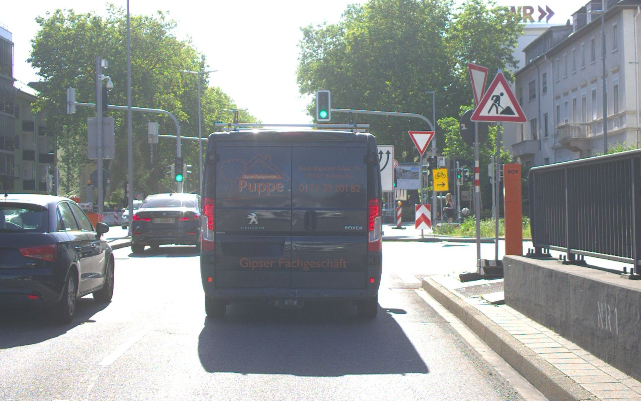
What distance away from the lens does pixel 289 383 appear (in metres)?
9.00

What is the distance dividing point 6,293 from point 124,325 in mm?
1512

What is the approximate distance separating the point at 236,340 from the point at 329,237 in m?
1.57

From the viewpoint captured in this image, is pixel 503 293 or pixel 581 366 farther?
pixel 503 293

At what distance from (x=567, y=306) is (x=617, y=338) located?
5.56 feet

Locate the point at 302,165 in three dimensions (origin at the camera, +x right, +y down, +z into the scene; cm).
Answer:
(-17, -33, 1234)

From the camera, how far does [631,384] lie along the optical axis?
811cm

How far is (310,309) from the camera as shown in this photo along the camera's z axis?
12.2m

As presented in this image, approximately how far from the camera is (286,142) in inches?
484

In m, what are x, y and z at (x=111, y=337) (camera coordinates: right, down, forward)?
(-2.13, 1.43, 11.76)

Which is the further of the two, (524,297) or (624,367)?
(524,297)

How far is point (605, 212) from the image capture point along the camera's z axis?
34.0 feet

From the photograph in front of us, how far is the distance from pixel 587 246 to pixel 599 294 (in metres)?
1.90

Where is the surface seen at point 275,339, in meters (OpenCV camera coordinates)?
(-0.44, 1.44, 11.68)

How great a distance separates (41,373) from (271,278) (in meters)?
3.49

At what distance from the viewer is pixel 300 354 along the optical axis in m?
10.5

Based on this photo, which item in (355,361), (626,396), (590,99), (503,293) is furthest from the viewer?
(590,99)

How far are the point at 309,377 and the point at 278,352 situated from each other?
132 centimetres

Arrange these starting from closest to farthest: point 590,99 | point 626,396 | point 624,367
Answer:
1. point 626,396
2. point 624,367
3. point 590,99

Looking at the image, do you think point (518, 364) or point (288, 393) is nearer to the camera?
point (288, 393)

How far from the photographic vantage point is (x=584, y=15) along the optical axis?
256 ft

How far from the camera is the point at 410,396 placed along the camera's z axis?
8613 millimetres

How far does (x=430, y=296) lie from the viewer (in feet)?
53.4
